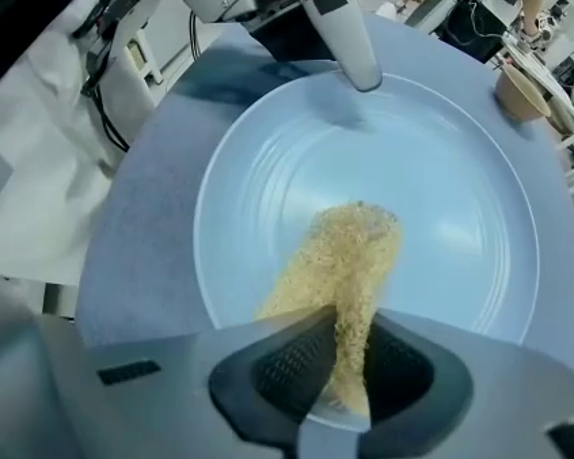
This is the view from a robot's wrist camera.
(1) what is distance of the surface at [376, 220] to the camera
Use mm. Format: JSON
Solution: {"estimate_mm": 109}
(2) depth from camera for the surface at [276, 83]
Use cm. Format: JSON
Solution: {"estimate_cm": 17.4}
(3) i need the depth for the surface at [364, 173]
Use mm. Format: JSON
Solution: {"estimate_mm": 145}
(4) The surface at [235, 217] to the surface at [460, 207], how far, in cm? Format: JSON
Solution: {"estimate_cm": 17.8}
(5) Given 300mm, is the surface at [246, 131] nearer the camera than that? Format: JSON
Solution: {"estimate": true}
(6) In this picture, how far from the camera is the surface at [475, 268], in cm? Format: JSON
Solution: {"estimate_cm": 11.7}
